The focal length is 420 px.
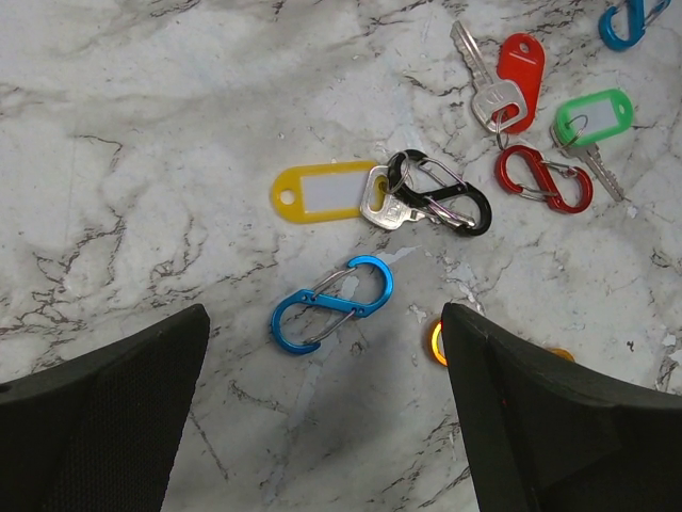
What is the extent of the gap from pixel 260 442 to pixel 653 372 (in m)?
0.19

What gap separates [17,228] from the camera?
0.457 ft

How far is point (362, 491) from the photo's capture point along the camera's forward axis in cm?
16.4

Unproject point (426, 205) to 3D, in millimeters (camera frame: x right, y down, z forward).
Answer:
(33, -23, 169)

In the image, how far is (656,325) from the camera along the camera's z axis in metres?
0.21

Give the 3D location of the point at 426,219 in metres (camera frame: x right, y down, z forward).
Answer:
(0.035, -0.018, 0.178)

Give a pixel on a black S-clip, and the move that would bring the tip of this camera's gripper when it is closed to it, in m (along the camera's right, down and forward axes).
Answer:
(439, 192), offset (0.046, -0.047, 0.022)

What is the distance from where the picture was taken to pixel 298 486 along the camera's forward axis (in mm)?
158

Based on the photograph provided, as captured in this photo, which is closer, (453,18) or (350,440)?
(350,440)

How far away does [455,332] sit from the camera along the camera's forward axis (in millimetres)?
135

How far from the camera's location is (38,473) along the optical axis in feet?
0.22

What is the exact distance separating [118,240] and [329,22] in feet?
0.39

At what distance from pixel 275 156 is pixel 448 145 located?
0.248 ft

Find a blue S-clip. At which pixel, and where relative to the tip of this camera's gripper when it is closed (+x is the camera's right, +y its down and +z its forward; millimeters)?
[331, 304], offset (2, -2, 12)

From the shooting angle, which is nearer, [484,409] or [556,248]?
[484,409]

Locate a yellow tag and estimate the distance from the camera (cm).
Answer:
[310, 194], 16.5 cm

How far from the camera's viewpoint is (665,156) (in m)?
0.21

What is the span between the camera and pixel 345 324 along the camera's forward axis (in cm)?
16.6

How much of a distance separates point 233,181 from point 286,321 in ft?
0.19

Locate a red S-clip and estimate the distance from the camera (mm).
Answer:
(544, 177), 188 mm

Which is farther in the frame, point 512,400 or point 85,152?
point 85,152

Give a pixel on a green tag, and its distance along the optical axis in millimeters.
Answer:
(594,116), 201 millimeters

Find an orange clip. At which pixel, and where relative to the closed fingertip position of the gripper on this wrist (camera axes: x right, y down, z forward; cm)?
[435,345], offset (4.5, 1.6, 2.4)
